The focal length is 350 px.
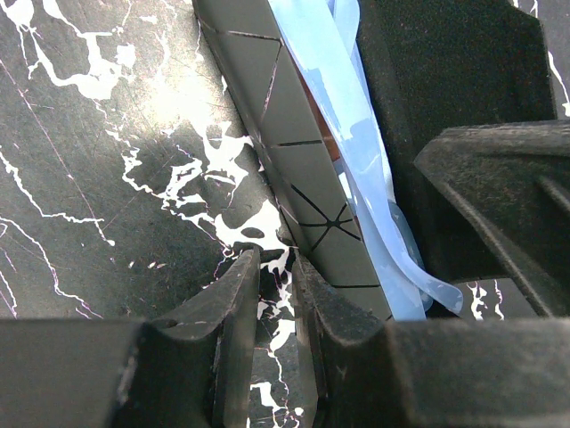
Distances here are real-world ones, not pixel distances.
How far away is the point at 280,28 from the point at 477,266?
11.6 cm

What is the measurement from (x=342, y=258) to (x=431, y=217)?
40mm

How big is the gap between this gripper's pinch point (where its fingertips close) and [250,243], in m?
0.012

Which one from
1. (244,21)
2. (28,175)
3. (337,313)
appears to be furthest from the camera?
(28,175)

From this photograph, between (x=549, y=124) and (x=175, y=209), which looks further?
(x=175, y=209)

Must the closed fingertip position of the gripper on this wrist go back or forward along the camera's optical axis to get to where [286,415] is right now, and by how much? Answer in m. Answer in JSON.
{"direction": "forward", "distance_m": 0.021}

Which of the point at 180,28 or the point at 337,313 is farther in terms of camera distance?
the point at 180,28

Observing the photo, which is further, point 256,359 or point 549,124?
point 256,359

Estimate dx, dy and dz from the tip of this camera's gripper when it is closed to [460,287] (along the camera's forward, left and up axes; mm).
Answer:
(32, -97, -18)

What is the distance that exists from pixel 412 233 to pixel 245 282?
77 millimetres

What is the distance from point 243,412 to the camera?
0.325ft

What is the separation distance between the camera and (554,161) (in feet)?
0.289

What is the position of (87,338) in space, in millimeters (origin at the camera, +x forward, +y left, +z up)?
(32, 18, -11)

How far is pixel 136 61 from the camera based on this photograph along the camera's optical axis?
0.414 feet

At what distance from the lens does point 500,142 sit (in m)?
0.095

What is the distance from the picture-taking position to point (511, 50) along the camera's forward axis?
129 millimetres

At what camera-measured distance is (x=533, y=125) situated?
98 mm

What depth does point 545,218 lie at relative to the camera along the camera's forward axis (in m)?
0.094

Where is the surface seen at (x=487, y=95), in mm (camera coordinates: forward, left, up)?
(134, -81, 47)

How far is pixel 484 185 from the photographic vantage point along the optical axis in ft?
0.337

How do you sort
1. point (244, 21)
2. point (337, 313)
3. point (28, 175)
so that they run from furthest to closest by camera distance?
point (28, 175) → point (244, 21) → point (337, 313)

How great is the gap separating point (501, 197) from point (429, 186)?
0.037 meters

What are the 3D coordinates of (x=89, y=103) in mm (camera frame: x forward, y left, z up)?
(125, 68, 41)

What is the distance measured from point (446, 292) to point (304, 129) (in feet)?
0.297

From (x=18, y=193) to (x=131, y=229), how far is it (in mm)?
41

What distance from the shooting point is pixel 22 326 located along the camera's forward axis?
0.109 ft

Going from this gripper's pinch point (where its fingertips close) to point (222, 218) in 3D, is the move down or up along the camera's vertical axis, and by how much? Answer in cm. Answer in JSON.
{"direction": "up", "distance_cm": 1.8}
